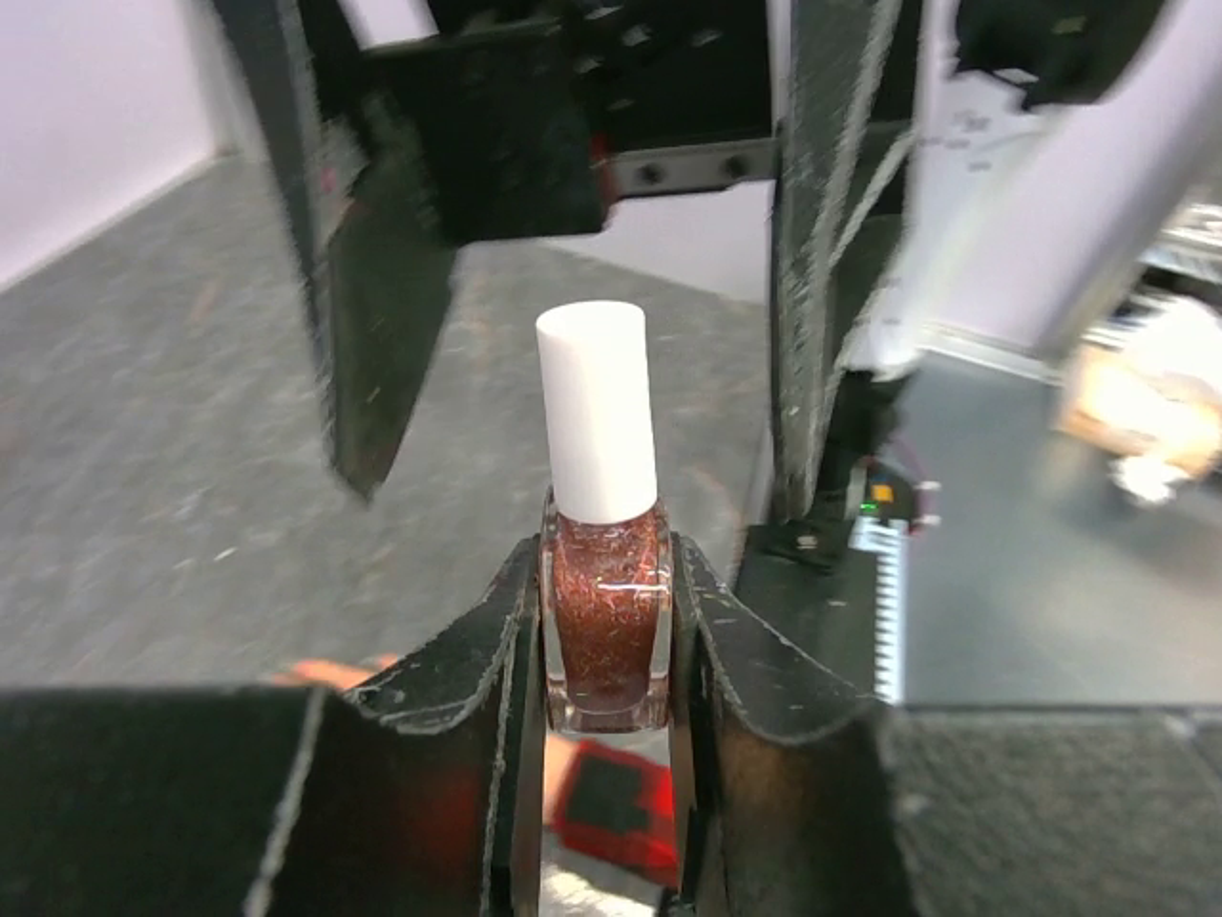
Looking at the frame, which way is the nail polish bottle from the white cap near [592, 342], up or down? Return JSON. -> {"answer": "down"}
Is the nail polish bottle too wide relative to a 4 centimeters gripper opening? Return JSON. -> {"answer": false}
